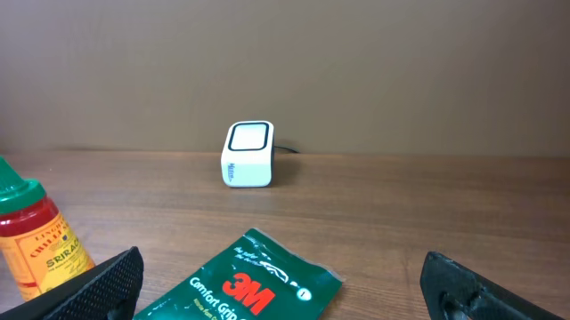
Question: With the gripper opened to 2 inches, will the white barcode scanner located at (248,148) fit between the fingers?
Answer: no

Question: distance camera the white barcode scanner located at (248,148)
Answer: 20.5 inches

